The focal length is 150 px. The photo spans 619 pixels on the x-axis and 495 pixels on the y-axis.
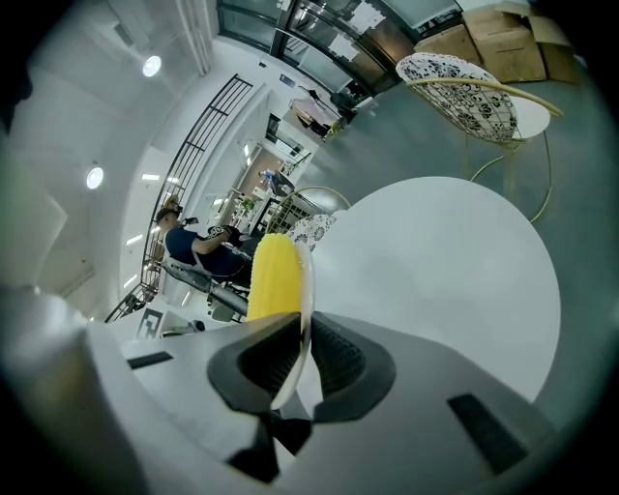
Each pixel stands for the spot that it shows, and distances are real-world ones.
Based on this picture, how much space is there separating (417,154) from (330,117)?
287.1 centimetres

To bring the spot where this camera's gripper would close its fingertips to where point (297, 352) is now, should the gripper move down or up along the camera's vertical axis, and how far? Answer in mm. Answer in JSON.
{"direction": "down", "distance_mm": 35}

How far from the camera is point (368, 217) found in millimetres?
311

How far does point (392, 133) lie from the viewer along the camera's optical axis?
169.1 cm

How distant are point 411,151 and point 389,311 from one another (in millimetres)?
2024

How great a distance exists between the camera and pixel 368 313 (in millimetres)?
224

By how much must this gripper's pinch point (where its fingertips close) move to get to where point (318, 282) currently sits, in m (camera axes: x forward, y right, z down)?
(0.263, 0.033, 0.048)

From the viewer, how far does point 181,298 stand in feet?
12.73

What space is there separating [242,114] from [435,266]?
213.96 inches

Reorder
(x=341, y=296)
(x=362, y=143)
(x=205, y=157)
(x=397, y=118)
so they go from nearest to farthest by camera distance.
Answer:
1. (x=341, y=296)
2. (x=397, y=118)
3. (x=362, y=143)
4. (x=205, y=157)

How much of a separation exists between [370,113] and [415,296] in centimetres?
365.3

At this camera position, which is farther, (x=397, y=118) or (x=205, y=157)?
(x=205, y=157)

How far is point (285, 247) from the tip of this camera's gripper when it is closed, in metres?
0.06

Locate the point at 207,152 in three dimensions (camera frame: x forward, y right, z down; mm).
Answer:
(3283, -2896, -2622)

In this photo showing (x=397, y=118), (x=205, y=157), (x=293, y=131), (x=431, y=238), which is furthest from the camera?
(x=293, y=131)

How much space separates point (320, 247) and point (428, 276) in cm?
28.5

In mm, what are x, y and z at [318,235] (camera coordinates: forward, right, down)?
(783, 54, -45)

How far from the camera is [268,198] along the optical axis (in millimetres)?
1827

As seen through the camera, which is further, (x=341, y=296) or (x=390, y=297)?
(x=341, y=296)

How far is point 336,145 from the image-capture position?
3.09 metres

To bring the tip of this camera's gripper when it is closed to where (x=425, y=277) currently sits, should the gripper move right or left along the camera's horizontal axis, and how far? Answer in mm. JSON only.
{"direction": "right", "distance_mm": 174}

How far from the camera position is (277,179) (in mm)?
2172

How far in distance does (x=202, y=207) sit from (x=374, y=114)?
5.28 meters

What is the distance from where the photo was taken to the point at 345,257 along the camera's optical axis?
1.070 feet

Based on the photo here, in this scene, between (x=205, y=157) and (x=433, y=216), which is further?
(x=205, y=157)

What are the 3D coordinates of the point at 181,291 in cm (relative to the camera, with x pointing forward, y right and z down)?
(388.0, -429.4, 161.4)

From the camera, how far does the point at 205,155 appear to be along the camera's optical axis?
329.2cm
